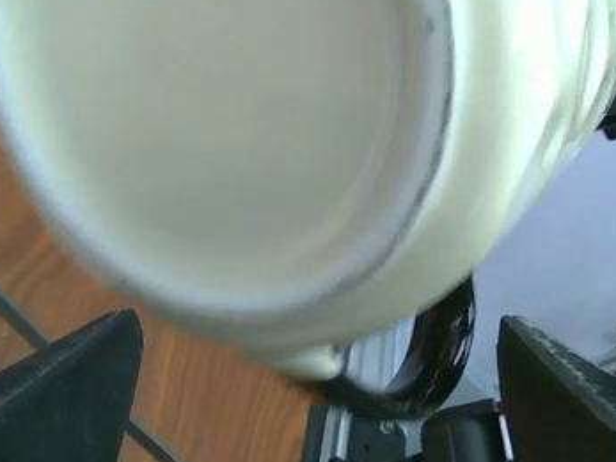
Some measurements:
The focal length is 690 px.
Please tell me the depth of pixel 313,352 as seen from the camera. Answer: 0.091 m
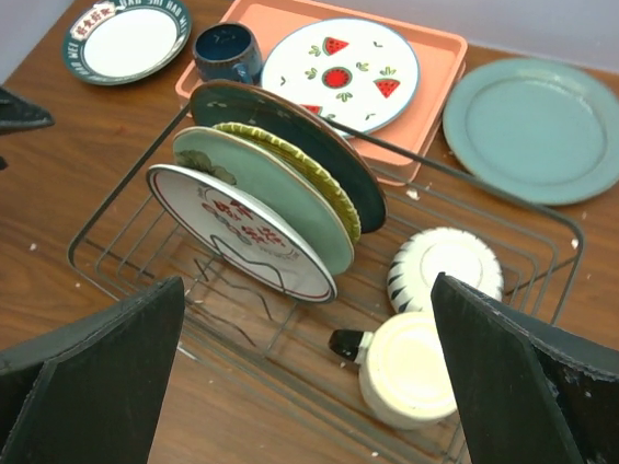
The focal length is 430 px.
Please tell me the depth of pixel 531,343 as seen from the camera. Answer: 0.086 m
